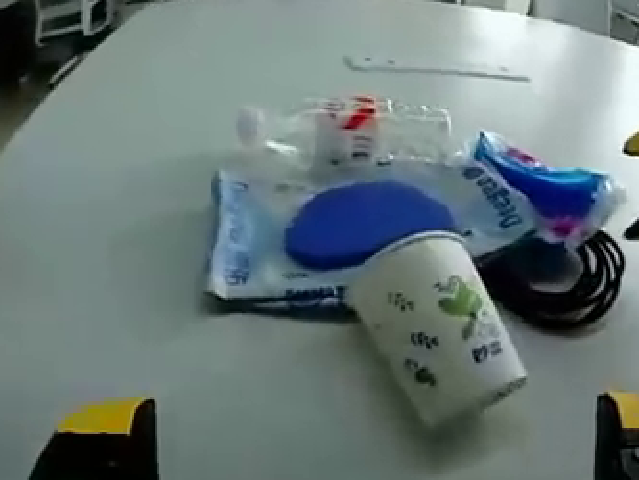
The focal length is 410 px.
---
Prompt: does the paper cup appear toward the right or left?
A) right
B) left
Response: A

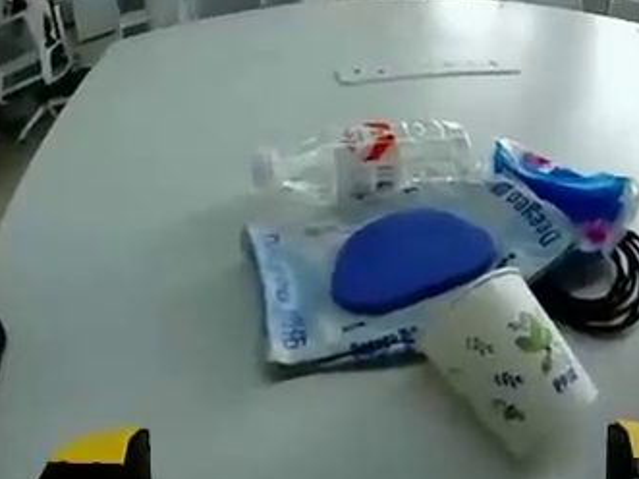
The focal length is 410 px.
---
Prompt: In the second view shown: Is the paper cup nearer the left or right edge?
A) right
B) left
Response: A

